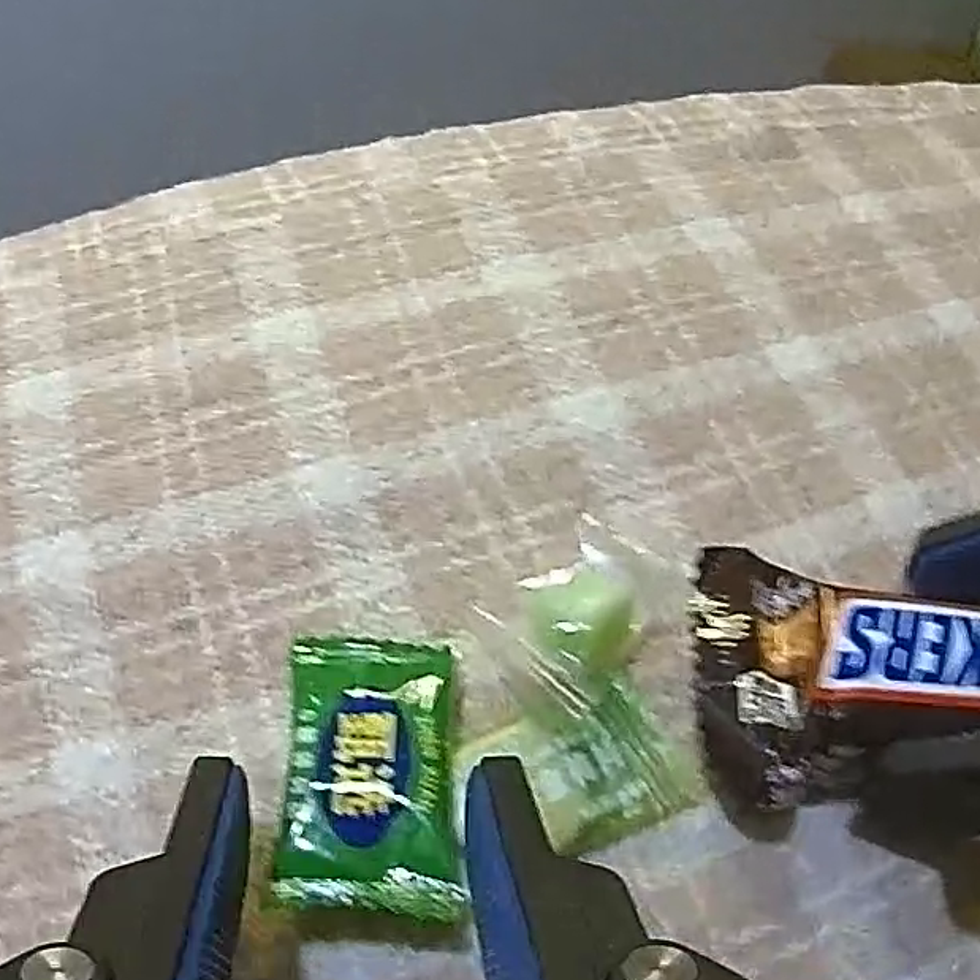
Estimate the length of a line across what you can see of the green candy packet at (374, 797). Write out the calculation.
Physical span: about 3.9 cm
Opposite edges: (366, 913), (387, 640)
Span in pixels = sqrt((387 - 366)^2 + (913 - 640)^2) = 274 px
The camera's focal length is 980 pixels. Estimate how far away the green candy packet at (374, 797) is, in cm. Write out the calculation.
Distance from the camera = focal length * physical span / span in pixels = 980 * 3.9 / 274 = 13.9 cm
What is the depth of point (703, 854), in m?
0.139
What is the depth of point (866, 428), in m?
0.185
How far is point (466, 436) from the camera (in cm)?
18.4
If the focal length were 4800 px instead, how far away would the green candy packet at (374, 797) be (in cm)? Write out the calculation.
Distance from the camera = focal length * physical span / span in pixels = 4800 * 3.9 / 274 = 68.3 cm
